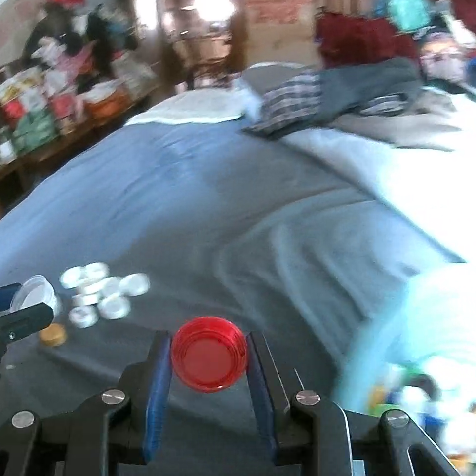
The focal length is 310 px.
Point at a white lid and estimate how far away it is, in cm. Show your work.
Position in the image: (112, 308)
Edge pixels: (99, 313), (129, 302)
Size in pixels = √((129 − 99)² + (313 − 302)²) = 32 px
Actual size ≈ 3.9 cm
Depth = focal length × actual size / size in pixels = 310 × 3.9 / 32 = 37.8 cm
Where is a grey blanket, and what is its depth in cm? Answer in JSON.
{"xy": [239, 228], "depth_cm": 47.8}
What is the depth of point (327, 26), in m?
1.144
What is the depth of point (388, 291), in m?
0.354
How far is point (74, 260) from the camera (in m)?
0.443
